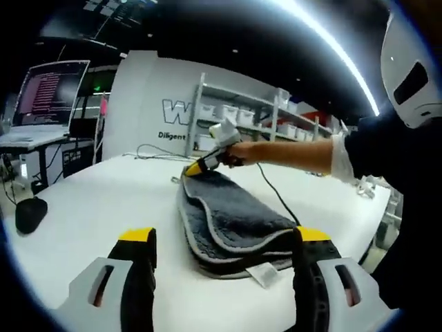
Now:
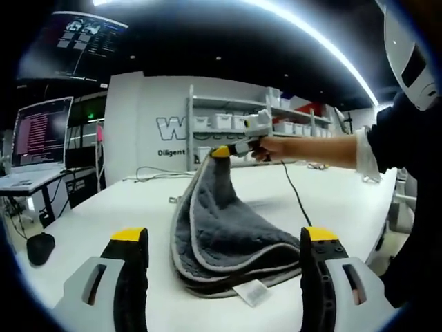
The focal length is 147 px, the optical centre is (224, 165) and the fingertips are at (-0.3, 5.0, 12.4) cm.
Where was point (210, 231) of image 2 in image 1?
[226, 211]
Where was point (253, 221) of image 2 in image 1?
[261, 208]
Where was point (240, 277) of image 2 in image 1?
[254, 258]
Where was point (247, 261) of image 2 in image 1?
[262, 242]
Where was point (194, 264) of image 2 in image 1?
[210, 245]
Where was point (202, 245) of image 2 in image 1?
[217, 225]
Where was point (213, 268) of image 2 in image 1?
[230, 249]
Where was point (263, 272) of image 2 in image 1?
[275, 255]
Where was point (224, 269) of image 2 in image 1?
[241, 248]
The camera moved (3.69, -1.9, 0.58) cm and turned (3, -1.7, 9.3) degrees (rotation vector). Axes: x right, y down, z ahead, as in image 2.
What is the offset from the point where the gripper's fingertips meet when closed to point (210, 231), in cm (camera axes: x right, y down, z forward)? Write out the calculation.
Match in image 1: (226, 211)
Lens distortion: small
Corrected for the turn = (226, 211) rotated by (-3, 1.7, -9.3) degrees = (239, 218)
Parallax in x = 239 - 210 = 29 px
Pixels from centre = 239 - 224 = 15 px
Depth = (focal length * move right - pixels from centre * move ahead) / parallax = (147 * 3.69 - 15 * 0.58) / 29 = (542.43 - 8.7) / 29 = 533.73 / 29 = 18.4 cm
Right of the camera ~ -1.8 cm
Down from the camera ~ 8.9 cm
Offset = (right, down, depth) - fingertips = (-1.8, 8.9, 18.4) - (-0.3, 5.0, 12.4) = (-1.5, 3.9, 6.0) cm
Between the fingers? no
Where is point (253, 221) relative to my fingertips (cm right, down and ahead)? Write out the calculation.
Match in image 1: (261, 208)
Lens distortion: small
Corrected for the turn = (261, 208) rotated by (-3, 1.7, -9.3) degrees = (274, 210)
Parallax in x = 274 - 253 = 21 px
Pixels from centre = 274 - 224 = 50 px
Depth = (focal length * move right - pixels from centre * move ahead) / parallax = (147 * 3.69 - 50 * 0.58) / 21 = (542.43 - 29) / 21 = 513.43 / 21 = 24.4 cm
Right of the camera ~ 5.2 cm
Down from the camera ~ 10.0 cm
Offset = (right, down, depth) - fingertips = (5.2, 10.0, 24.4) - (-0.3, 5.0, 12.4) = (5.5, 5.0, 12.0) cm
Between the fingers? no
